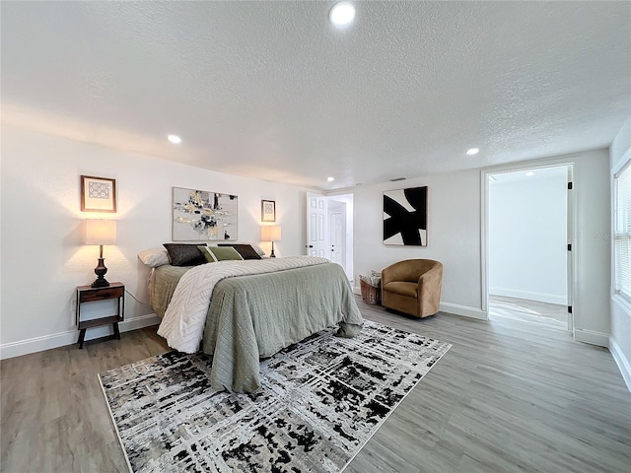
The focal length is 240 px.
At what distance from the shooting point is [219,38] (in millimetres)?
1333

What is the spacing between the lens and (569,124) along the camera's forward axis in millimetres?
2277

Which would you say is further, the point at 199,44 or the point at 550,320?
the point at 550,320

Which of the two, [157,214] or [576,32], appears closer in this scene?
[576,32]

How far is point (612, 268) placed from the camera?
2680 millimetres

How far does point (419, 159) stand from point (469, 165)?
888 mm

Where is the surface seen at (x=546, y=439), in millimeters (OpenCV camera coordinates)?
(1423, 1247, 1479)

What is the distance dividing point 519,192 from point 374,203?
9.40 feet

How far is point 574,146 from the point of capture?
2814 mm

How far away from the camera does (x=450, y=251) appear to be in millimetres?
4031

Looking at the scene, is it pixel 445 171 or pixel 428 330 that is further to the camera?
pixel 445 171

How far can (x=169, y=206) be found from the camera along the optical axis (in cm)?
355

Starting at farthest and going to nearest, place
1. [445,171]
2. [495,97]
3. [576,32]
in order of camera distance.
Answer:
1. [445,171]
2. [495,97]
3. [576,32]

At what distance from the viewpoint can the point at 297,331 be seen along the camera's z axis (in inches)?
94.5

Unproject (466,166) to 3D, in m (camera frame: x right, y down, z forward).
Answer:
(2.30, -1.07, 3.66)

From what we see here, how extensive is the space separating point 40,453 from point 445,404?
2523 mm

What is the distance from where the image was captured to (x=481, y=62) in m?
1.48

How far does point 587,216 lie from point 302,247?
4408mm

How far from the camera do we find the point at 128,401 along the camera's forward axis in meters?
1.77

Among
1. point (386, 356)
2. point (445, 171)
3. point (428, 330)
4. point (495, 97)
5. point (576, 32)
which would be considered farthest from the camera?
point (445, 171)

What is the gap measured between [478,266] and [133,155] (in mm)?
5252

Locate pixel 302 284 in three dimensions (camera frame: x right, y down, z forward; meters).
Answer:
(-0.14, 0.50, 2.49)

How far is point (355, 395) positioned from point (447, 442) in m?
0.64
